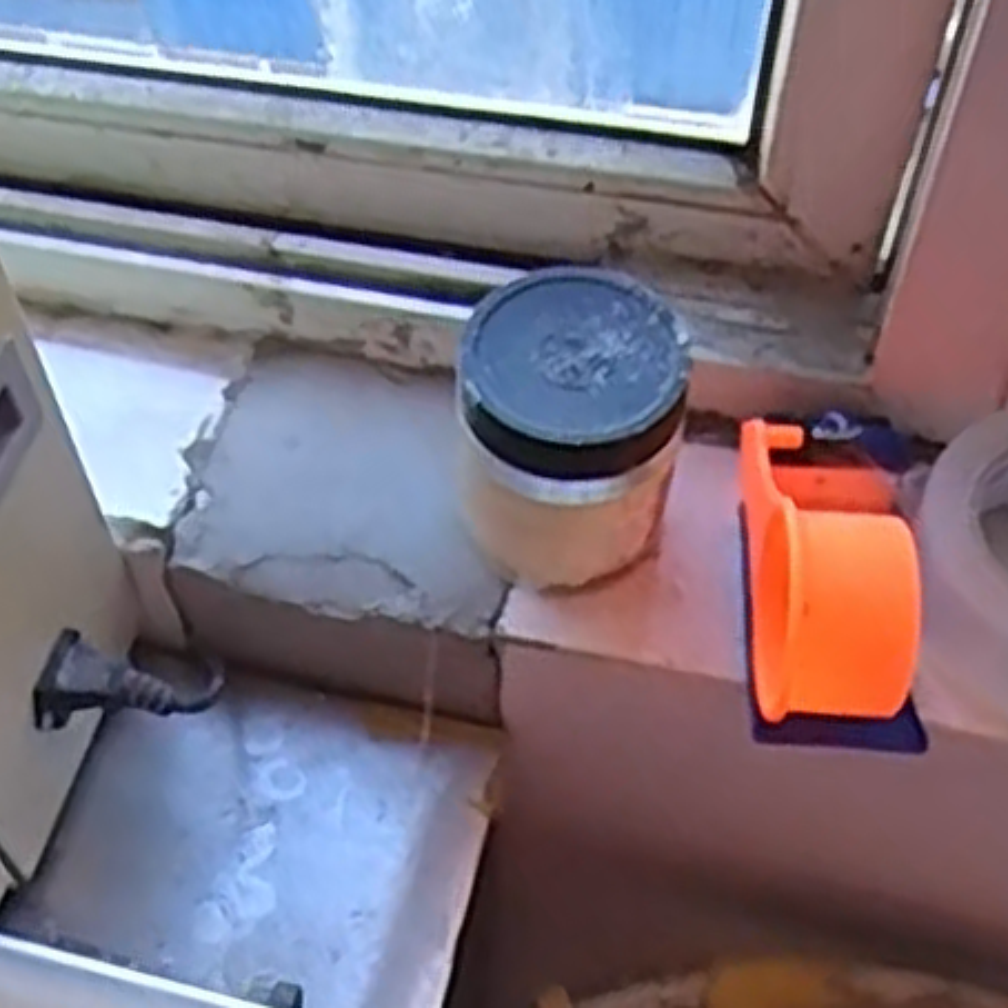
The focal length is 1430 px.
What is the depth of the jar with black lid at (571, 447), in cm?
54.9
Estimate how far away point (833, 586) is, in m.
0.49
